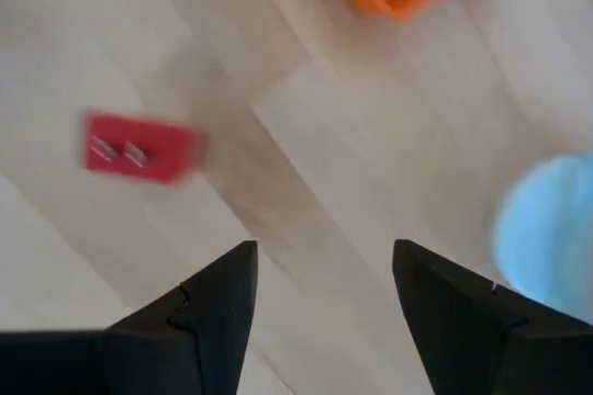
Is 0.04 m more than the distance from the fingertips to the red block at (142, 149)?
no
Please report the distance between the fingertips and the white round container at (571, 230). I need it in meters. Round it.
0.20
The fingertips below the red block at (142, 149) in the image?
yes
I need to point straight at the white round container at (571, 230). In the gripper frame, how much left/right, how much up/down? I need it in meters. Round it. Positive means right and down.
(0.16, 0.04)
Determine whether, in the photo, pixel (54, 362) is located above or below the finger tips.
below
